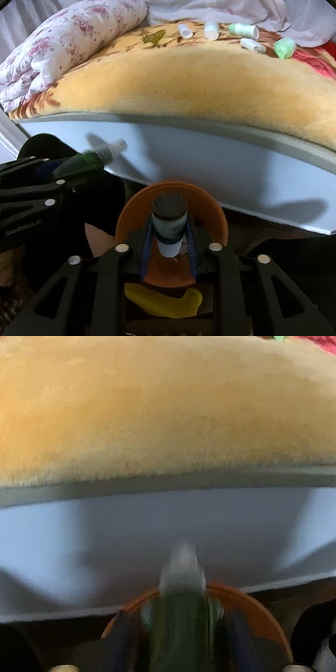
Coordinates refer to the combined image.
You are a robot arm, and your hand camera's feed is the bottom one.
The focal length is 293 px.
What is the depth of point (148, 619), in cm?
10.4
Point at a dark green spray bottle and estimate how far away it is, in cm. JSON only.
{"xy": [180, 657], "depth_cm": 8.9}
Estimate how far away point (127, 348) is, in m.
0.176
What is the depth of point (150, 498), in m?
0.260
